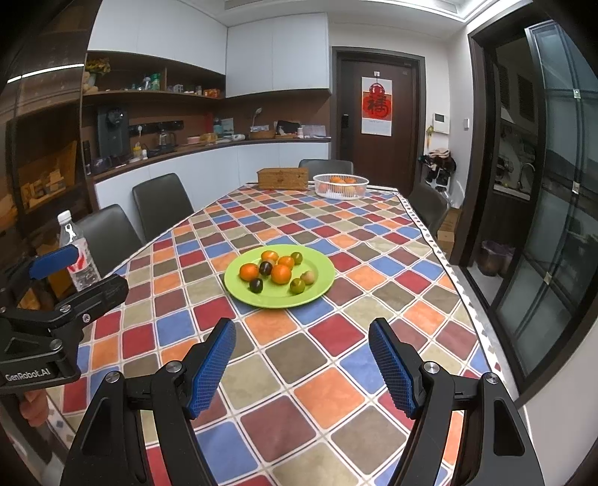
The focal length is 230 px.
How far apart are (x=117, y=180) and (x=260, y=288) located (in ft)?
3.48

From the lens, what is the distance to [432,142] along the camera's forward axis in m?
1.90

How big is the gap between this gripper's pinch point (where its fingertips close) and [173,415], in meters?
0.09

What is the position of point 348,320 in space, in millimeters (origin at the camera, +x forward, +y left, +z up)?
(362, -76, -103)

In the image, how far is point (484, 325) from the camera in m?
1.19

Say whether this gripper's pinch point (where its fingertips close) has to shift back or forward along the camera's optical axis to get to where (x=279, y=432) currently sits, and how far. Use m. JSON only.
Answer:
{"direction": "forward", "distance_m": 0.075}

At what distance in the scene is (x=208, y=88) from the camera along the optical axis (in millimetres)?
1819

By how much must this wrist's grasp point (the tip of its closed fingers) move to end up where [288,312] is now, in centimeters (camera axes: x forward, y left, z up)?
(25.1, 2.4, -5.6)

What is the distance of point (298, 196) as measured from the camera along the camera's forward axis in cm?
101.1

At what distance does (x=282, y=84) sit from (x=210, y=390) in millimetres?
2273

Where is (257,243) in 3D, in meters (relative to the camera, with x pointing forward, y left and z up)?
(0.606, 0.119, 0.037)

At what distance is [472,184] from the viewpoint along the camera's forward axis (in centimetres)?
147.7

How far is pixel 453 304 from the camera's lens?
378 mm

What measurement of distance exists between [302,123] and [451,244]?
187.6 centimetres

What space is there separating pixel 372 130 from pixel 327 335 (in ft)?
8.06

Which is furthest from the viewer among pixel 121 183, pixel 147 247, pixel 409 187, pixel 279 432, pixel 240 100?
pixel 409 187

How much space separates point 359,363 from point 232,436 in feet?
0.63

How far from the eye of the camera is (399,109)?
1.96 metres

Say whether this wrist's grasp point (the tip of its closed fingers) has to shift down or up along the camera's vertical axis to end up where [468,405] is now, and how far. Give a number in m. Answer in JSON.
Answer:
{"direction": "down", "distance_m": 0.022}

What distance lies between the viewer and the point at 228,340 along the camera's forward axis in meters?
0.11

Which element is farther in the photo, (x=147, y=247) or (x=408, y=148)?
(x=408, y=148)

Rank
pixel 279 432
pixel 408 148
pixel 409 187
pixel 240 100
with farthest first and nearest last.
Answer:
pixel 409 187, pixel 408 148, pixel 240 100, pixel 279 432

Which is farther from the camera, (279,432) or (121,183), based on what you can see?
(121,183)

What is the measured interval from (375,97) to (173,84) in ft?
6.61

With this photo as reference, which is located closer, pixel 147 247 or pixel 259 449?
pixel 259 449

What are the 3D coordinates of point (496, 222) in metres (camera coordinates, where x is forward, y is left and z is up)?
(1.581, -1.820, 0.326)

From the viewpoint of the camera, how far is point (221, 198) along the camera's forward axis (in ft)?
3.40
